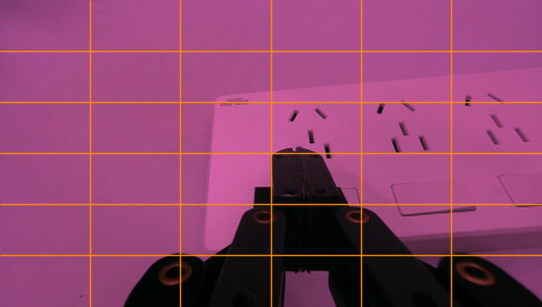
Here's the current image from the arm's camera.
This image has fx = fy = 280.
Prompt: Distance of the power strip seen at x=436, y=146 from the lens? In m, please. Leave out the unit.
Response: 0.124

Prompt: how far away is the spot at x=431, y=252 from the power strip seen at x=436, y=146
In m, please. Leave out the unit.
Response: 0.048

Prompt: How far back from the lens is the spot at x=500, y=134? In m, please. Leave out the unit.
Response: 0.124

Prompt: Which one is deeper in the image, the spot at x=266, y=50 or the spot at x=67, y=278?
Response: spot at x=266, y=50

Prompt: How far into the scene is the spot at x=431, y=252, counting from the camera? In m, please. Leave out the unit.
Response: 0.102

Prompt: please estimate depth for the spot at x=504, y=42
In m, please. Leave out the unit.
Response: 0.197

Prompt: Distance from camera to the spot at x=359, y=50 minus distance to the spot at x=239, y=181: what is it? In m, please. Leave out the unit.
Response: 0.082

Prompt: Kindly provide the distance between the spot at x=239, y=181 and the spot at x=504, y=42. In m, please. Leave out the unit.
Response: 0.216

